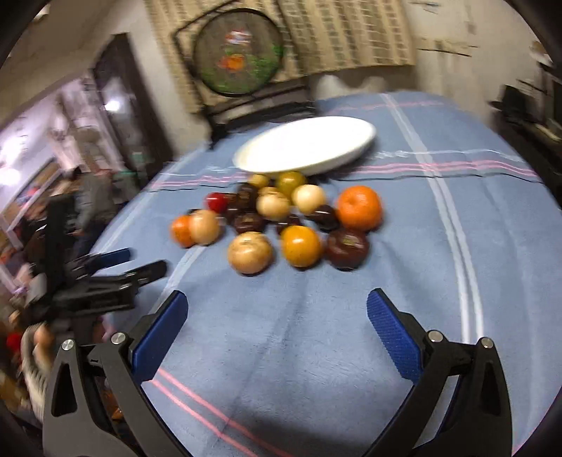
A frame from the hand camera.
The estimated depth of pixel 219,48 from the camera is 45.5 cm.
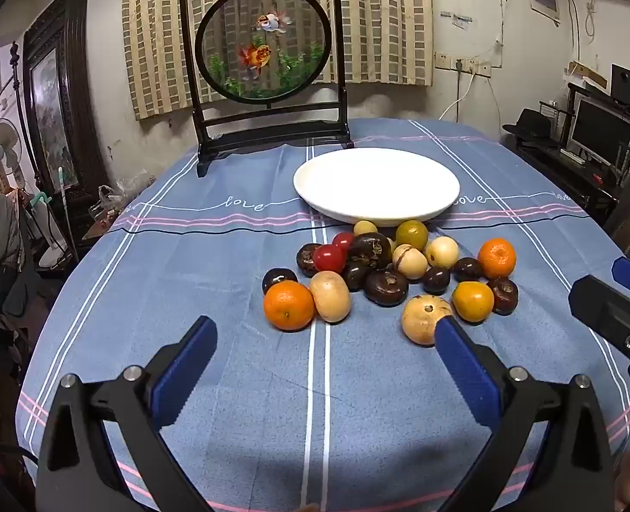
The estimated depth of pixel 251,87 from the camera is 50.5 cm.
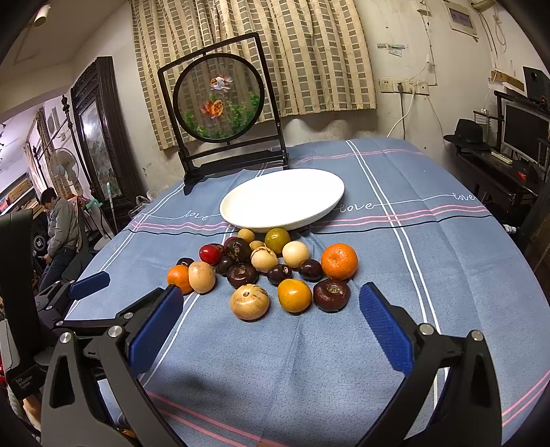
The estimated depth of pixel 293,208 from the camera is 41.9 cm.
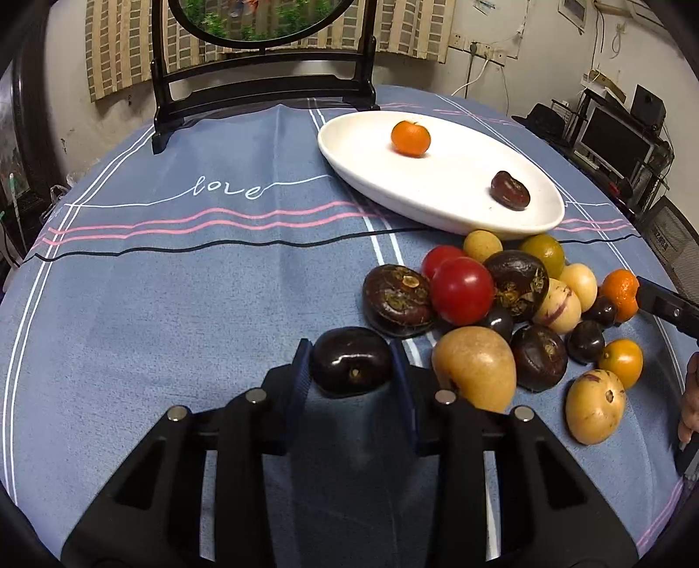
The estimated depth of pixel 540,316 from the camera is 13.1 cm.
